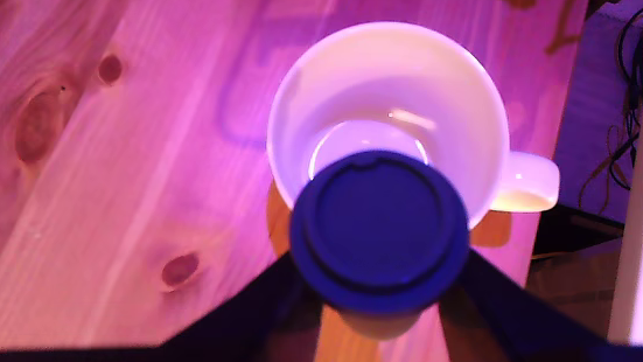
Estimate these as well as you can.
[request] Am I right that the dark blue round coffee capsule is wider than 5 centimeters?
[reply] nope
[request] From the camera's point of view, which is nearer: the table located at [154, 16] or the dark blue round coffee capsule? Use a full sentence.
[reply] The table and the dark blue round coffee capsule differ in depth, and the closer of them is the dark blue round coffee capsule.
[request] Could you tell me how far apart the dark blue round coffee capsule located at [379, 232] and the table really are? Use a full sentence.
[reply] Between the dark blue round coffee capsule and the table, the distance is 22.2 centimeters.
